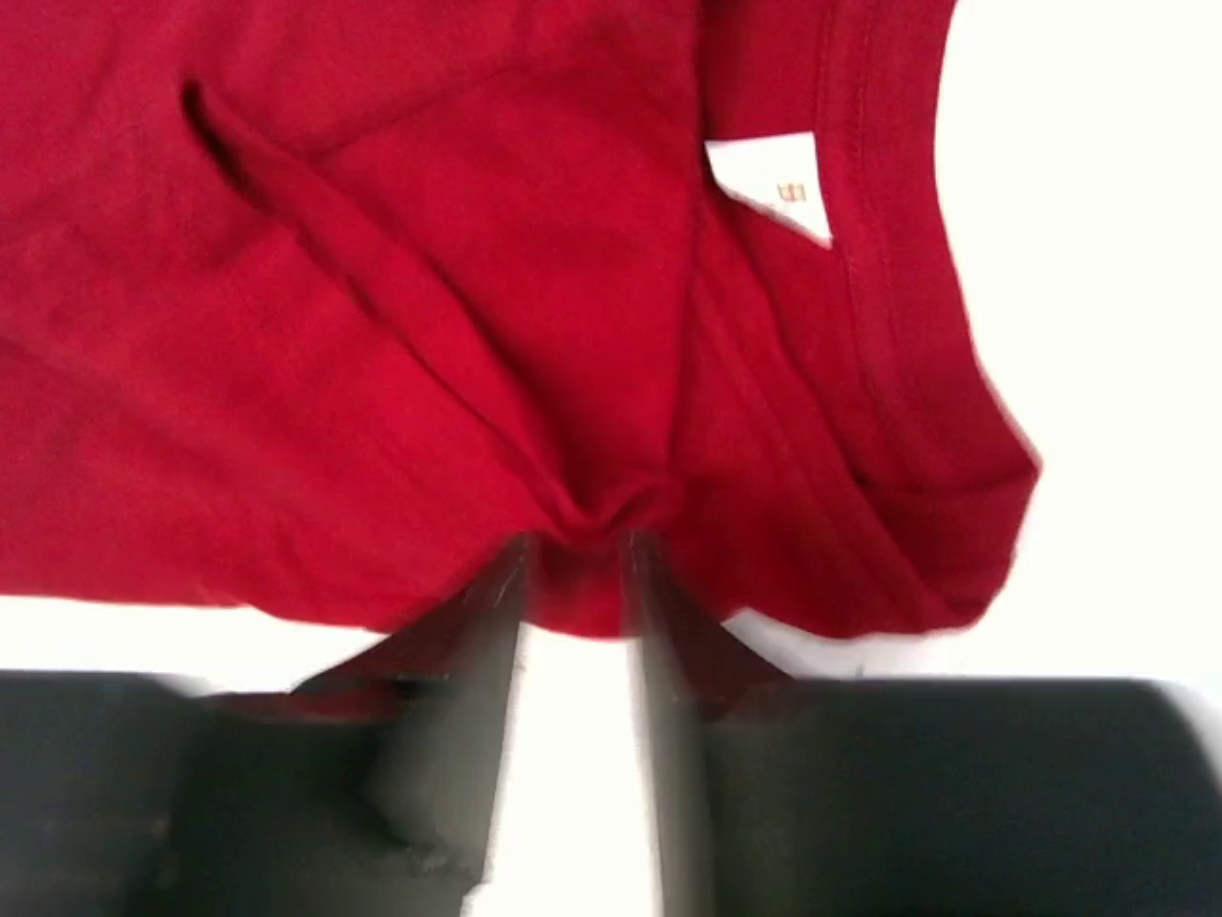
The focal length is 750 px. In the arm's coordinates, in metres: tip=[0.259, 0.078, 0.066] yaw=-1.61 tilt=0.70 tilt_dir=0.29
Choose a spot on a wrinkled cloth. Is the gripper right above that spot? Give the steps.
Wrinkled cloth: pixel (384, 287)
Spot straight below the gripper: (625, 506)
Gap right in the image ≈ -0.064 m
Gap up in the image ≈ 0.053 m
Image right, in the arm's axes = (cos(yaw), sin(yaw)) = (cos(-1.61), sin(-1.61)) = (-0.039, -0.999)
Image up, in the arm's axes = (-sin(yaw), cos(yaw)) = (0.999, -0.039)
Move = gap right × image right + gap up × image up = -0.064 × (-0.039, -0.999) + 0.053 × (0.999, -0.039) = (0.055, 0.062) m
Target = tip + move = (0.259, 0.078) + (0.055, 0.062) = (0.314, 0.140) m
Length of the move = √(0.055² + 0.062²) = 0.083 m
Lined up (within 0.02 m)? 0.083 ≥ 0.02, so no
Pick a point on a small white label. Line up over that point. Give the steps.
Small white label: pixel (770, 172)
Spot straight below the gripper: (625, 506)
Gap right in the image ≈ 0.030 m
Gap up in the image ≈ 0.077 m
Image right, in the arm's axes = (cos(yaw), sin(yaw)) = (cos(-1.61), sin(-1.61)) = (-0.039, -0.999)
Image up, in the arm's axes = (-sin(yaw), cos(yaw)) = (0.999, -0.039)
Move = gap right × image right + gap up × image up = 0.030 × (-0.039, -0.999) + 0.077 × (0.999, -0.039) = (0.076, -0.033) m
Target = tip + move = (0.259, 0.078) + (0.076, -0.033) = (0.335, 0.045) m
Length of the move = √(0.076² + (-0.033)²) = 0.083 m
Lined up before moving (within 0.02 m)? 0.083 ≥ 0.02, so no
